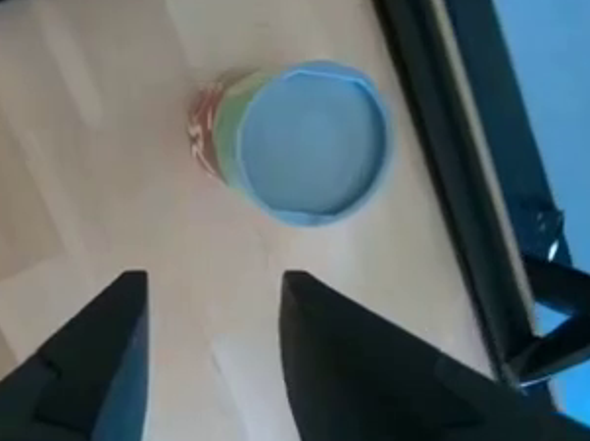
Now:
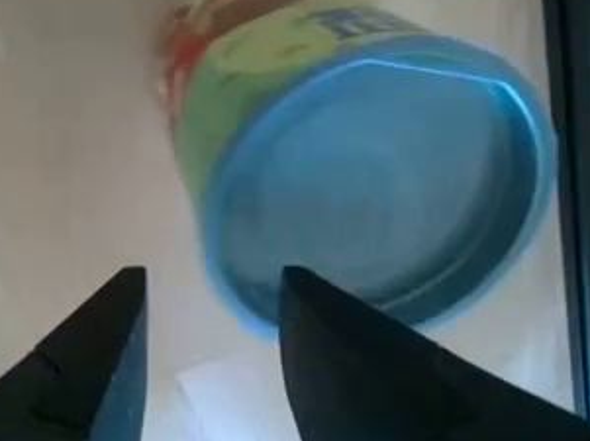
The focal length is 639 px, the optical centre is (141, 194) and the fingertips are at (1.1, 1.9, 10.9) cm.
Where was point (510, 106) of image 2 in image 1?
[365, 93]
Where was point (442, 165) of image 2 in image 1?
[345, 130]
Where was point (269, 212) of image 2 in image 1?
[256, 178]
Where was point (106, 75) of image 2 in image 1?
[161, 127]
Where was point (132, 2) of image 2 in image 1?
[173, 86]
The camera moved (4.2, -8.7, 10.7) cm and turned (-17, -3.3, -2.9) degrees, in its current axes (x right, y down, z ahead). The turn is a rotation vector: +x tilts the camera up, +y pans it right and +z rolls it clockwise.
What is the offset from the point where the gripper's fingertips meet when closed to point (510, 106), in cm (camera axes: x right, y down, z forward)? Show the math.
In image 1: (365, 93)
Lens distortion: small
Corrected for the turn = (365, 93) rotated by (17, 3.3, 2.9) degrees = (442, -108)
Parallax in y = -108 − 106 = -214 px
Pixels from centre = -108 − 194 = -302 px
Depth = (focal length × move down − pixels from centre × move ahead) / parallax = (639 × (-8.7) − (-302) × 10.7) / (-214) = (-5559.3 − (-3231.4)) / (-214) = -2327.9 / (-214) = 10.9 cm
Right of the camera = (x − centre x) × depth / focal length = (510 − 141) × 10.9 / 639 = 6.3 cm
Down from the camera = (y − centre y) × depth / focal length = (106 − 194) × 10.9 / 639 = -1.5 cm
Offset = (right, down, depth) − fingertips = (6.3, -1.5, 10.9) − (1.1, 1.9, 10.9) = (5.2, -3.4, 0.0) cm
Would closing now pinch that exact spot? no
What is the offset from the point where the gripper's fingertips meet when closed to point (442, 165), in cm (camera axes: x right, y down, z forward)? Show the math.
In image 1: (345, 130)
Lens distortion: small
Corrected for the turn = (345, 130) rotated by (17, 3.3, 2.9) degrees = (413, -64)
Parallax in y = -64 − 165 = -229 px
Pixels from centre = -64 − 194 = -258 px
Depth = (focal length × move down − pixels from centre × move ahead) / parallax = (639 × (-8.7) − (-258) × 10.7) / (-229) = (-5559.3 − (-2760.6)) / (-229) = -2798.7 / (-229) = 12.2 cm
Right of the camera = (x − centre x) × depth / focal length = (442 − 141) × 12.2 / 639 = 5.7 cm
Down from the camera = (y − centre y) × depth / focal length = (165 − 194) × 12.2 / 639 = -0.6 cm
Offset = (right, down, depth) − fingertips = (5.7, -0.6, 12.2) − (1.1, 1.9, 10.9) = (4.6, -2.5, 1.3) cm
Would closing now pinch that exact spot? no
